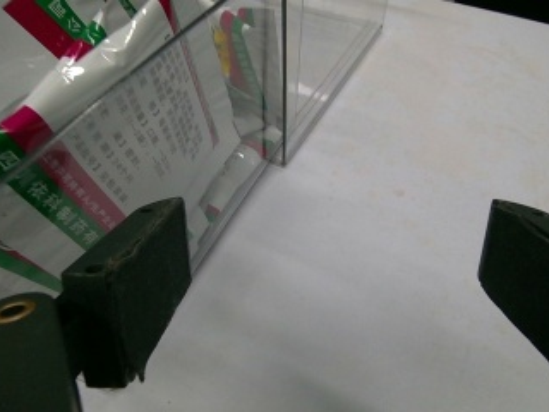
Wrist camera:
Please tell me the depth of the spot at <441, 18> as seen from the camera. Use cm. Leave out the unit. 32.9
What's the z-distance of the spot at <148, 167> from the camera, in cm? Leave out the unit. 11.2
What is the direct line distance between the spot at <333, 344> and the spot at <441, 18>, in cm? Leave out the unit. 31.7
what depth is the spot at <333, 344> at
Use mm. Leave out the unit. 152
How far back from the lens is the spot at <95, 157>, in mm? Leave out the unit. 96
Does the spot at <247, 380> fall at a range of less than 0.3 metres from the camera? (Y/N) Y
